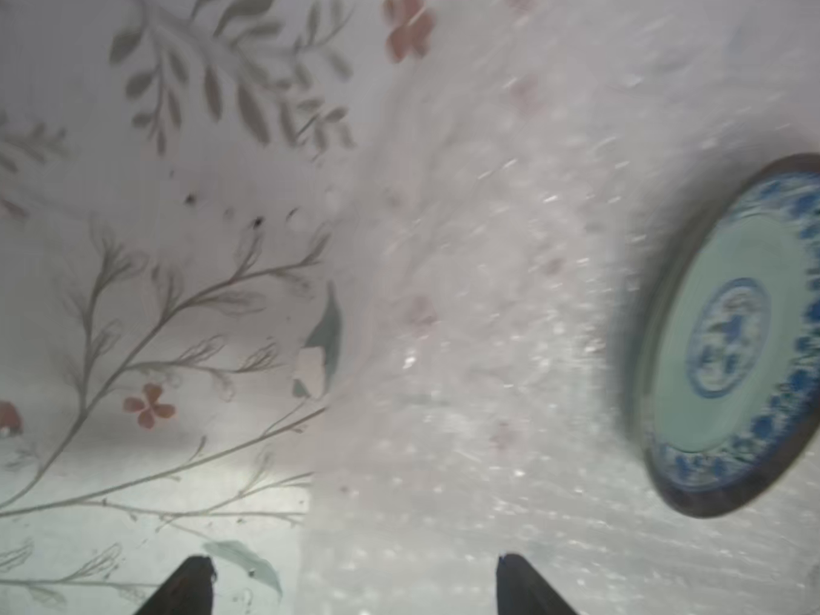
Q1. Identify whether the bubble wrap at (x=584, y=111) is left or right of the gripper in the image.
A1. right

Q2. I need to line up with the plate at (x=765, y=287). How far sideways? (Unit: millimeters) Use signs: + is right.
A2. +169

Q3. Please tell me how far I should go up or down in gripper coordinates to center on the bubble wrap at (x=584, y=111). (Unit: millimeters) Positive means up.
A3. +92

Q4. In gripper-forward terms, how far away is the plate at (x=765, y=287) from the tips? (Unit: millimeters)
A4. 104

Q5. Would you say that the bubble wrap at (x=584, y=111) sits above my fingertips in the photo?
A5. yes

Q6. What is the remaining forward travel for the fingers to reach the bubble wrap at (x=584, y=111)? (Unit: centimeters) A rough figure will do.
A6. 8

